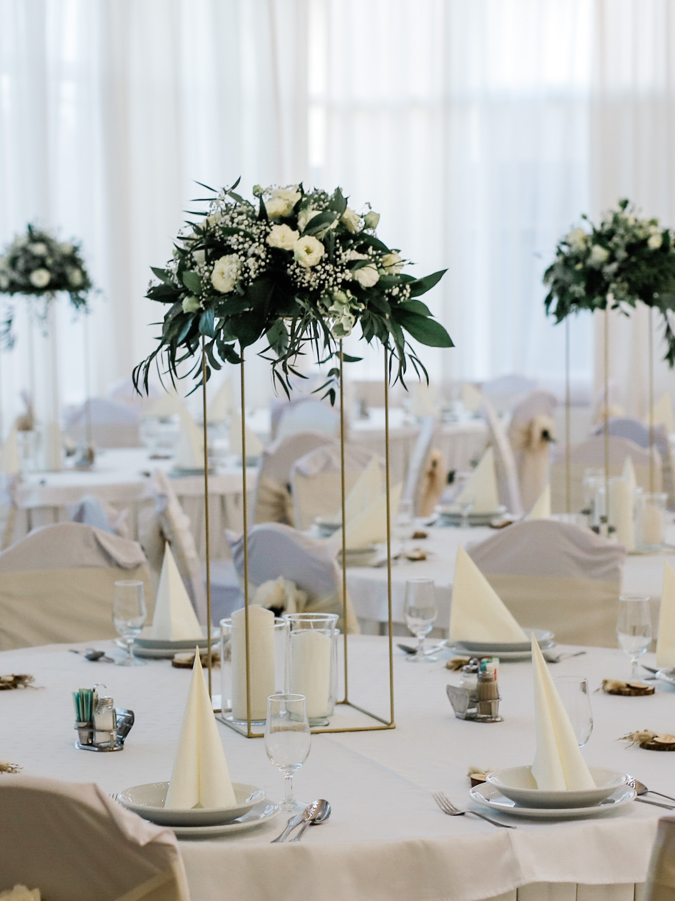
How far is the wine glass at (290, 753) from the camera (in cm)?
245.1
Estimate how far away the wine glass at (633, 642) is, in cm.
322.3
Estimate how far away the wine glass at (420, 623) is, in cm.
337.5
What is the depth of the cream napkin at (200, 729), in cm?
252.9
